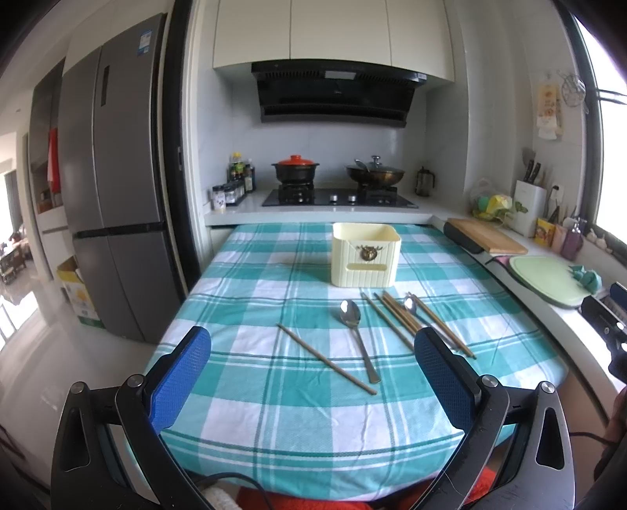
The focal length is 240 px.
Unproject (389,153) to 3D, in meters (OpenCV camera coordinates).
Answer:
(0.512, -0.699, 1.431)

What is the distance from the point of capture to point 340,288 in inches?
23.41

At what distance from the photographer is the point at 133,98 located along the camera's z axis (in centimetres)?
66.5

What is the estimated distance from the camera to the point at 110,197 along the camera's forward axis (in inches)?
33.92

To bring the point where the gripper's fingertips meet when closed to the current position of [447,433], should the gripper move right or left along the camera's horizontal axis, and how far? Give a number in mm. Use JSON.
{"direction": "right", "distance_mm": 191}

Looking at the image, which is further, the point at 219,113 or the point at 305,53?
the point at 219,113

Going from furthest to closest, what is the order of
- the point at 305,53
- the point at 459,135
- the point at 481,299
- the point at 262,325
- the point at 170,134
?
the point at 459,135, the point at 305,53, the point at 170,134, the point at 481,299, the point at 262,325

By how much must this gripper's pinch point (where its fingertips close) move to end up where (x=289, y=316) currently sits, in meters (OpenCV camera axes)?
(-0.046, 0.084, 0.364)

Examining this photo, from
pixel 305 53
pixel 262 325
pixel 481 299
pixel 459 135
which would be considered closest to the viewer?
pixel 262 325

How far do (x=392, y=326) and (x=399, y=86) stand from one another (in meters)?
1.314

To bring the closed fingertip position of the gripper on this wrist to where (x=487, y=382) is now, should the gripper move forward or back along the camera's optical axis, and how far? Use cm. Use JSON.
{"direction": "back", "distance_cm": 7.0}

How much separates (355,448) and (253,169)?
1488 millimetres

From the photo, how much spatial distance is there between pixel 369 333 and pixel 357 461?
0.256 m

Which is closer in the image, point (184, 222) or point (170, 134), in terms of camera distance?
point (170, 134)

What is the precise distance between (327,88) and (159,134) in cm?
90.4

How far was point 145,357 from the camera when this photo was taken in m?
1.194

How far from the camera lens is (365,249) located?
54.4 cm

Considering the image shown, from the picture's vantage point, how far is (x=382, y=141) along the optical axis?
1.396 meters

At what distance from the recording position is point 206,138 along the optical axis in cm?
95.0

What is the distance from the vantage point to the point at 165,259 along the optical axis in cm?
100.5

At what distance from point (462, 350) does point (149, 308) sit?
1.440 meters

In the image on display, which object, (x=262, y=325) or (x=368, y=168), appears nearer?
(x=262, y=325)

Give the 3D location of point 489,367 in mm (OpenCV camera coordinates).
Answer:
(332, 201, 327)

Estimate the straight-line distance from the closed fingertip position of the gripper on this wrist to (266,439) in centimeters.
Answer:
24.2

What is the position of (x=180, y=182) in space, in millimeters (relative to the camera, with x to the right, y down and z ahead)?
(-534, -315, 851)

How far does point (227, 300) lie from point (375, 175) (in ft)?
3.044

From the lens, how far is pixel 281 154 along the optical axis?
1.428m
